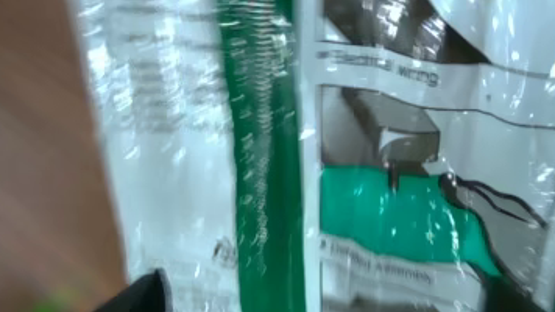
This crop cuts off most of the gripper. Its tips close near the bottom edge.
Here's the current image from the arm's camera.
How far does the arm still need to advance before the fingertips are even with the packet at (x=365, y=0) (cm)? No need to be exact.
3 cm.
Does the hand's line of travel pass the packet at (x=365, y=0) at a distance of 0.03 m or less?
No.
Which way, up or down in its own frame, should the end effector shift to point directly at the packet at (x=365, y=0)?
Up.
